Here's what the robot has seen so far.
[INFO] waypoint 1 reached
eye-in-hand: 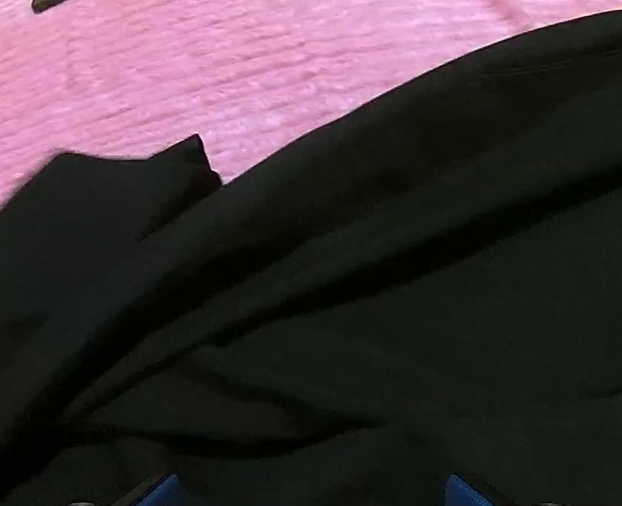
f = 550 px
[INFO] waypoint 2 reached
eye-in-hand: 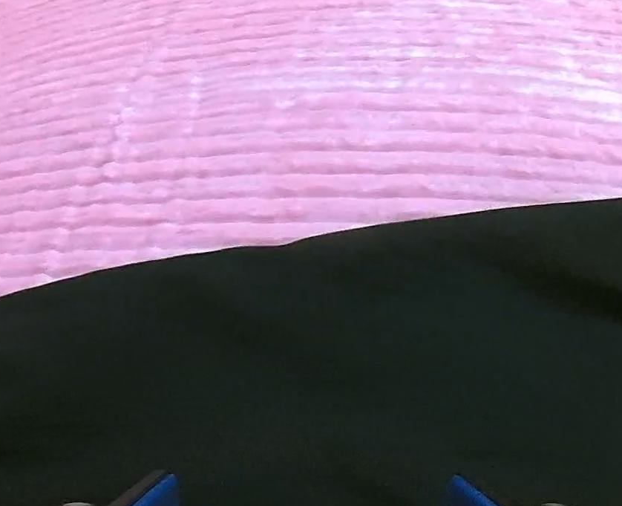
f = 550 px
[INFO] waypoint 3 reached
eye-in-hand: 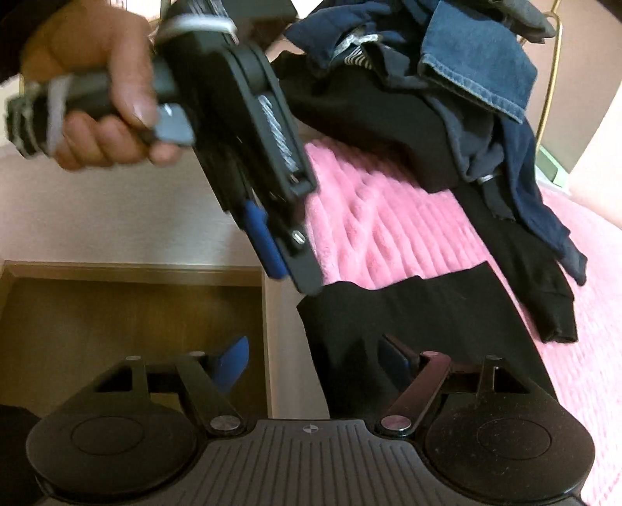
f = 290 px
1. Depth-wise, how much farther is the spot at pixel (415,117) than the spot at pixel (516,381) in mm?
193
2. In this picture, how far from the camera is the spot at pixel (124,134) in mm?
104
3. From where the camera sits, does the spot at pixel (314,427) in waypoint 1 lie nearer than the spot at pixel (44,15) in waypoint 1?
Yes
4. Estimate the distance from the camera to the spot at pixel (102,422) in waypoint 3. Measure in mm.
45
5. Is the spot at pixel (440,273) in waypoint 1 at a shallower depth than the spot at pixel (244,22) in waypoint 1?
Yes
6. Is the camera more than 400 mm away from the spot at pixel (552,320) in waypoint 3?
No
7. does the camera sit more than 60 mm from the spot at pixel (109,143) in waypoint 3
Yes
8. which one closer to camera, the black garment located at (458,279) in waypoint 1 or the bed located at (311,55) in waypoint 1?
black garment
